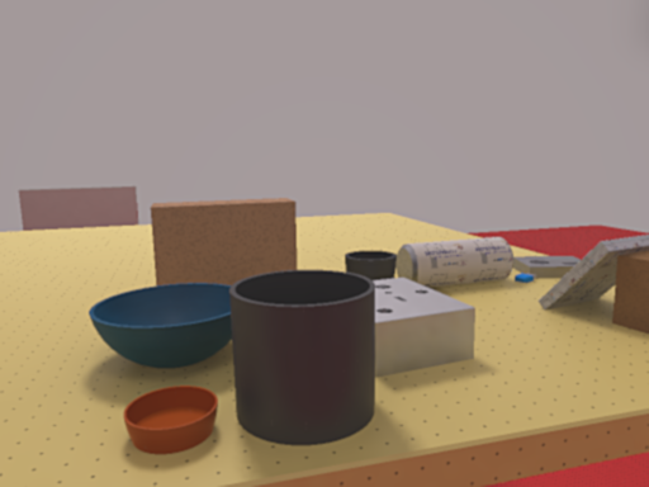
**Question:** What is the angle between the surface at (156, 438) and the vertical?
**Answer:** approximately 9 deg

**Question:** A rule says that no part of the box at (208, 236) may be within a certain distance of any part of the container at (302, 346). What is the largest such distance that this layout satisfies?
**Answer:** approximately 22.5 centimetres

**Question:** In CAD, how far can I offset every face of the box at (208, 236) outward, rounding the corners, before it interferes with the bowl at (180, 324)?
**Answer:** approximately 9.2 centimetres

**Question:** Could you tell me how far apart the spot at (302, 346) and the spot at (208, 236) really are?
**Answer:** approximately 31.3 centimetres

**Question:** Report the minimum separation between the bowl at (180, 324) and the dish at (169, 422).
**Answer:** approximately 4.1 centimetres

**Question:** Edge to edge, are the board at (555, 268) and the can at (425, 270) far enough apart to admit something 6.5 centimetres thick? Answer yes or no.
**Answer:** no

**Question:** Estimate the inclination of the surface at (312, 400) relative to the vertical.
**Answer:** approximately 0 deg

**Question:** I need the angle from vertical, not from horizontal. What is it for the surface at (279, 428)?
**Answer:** approximately 0 deg

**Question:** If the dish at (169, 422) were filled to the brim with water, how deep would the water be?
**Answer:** approximately 1.2 centimetres

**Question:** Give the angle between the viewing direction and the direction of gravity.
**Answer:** approximately 80 deg

